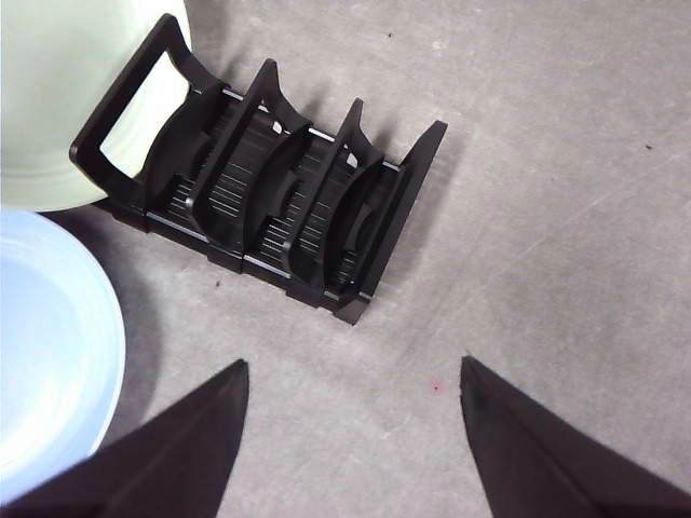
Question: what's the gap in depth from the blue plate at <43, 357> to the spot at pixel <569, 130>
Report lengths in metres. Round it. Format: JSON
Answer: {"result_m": 0.09}

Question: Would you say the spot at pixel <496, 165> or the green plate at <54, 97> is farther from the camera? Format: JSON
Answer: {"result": "spot at pixel <496, 165>"}

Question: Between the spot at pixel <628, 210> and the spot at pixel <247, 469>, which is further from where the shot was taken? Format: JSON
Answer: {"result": "spot at pixel <628, 210>"}

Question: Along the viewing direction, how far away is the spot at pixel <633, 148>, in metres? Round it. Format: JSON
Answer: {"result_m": 0.39}

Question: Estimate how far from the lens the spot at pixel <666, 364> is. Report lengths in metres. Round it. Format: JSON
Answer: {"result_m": 0.34}

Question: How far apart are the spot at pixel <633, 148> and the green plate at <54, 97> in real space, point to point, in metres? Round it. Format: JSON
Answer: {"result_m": 0.42}

